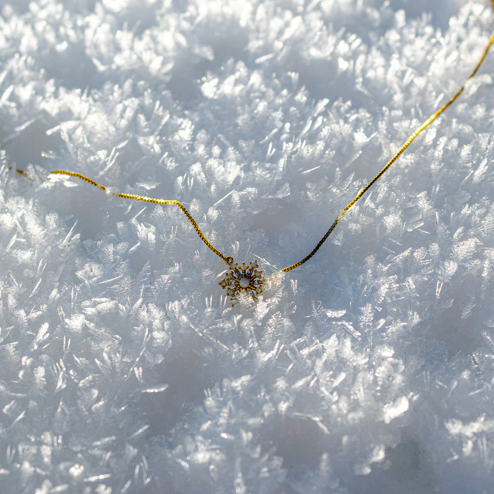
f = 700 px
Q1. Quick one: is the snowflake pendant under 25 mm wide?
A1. Yep.

